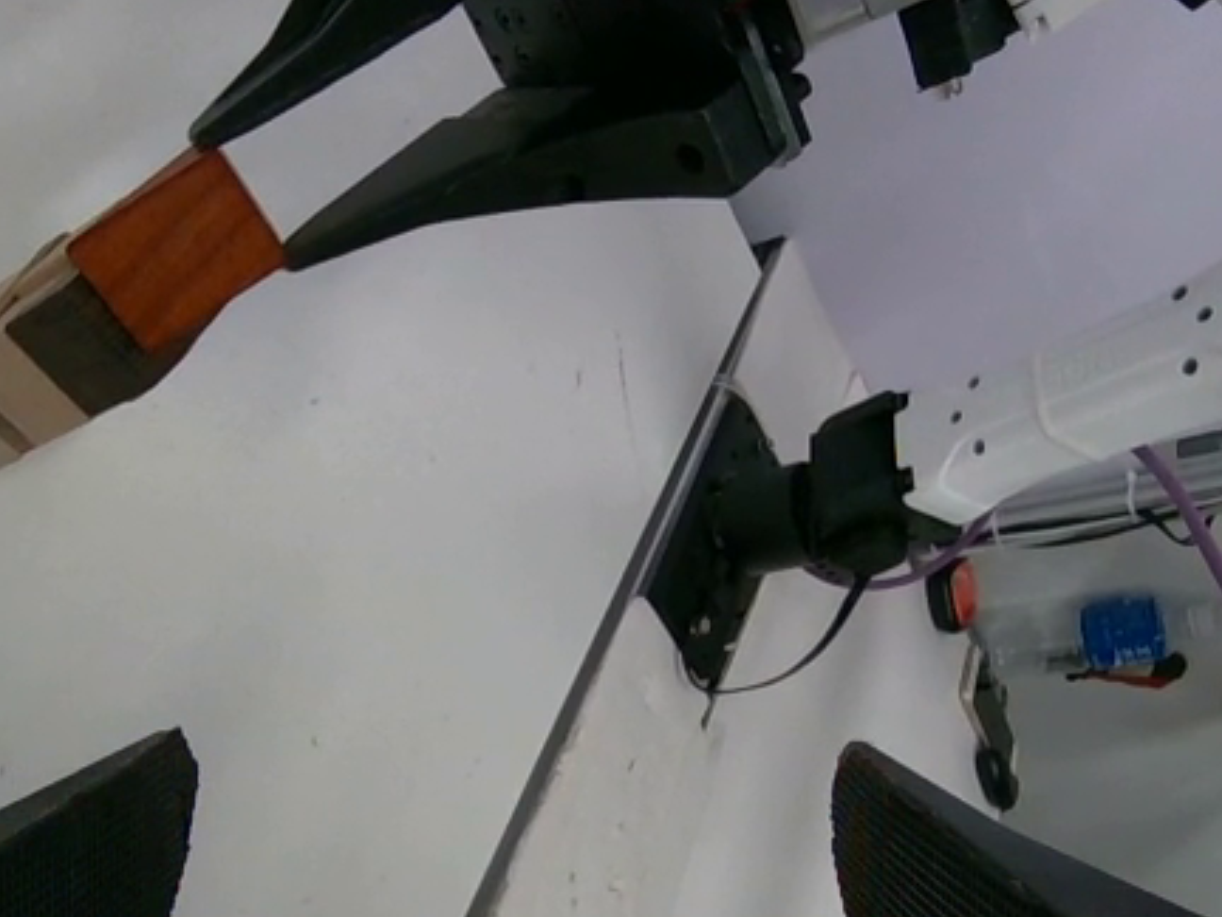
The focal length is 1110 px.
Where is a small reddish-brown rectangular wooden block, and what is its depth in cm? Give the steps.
Position in the image: (188, 244)
Edges: (109, 305), (250, 196)
Apparent span = √((250 − 109)² + (305 − 196)²) = 178 px
Physical span ≈ 4.1 cm
Distance = focal length × physical span ÷ apparent span = 1110 × 4.1 ÷ 178 = 25.6 cm
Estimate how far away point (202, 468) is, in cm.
39.7
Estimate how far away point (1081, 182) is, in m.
0.745
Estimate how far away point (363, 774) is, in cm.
44.1
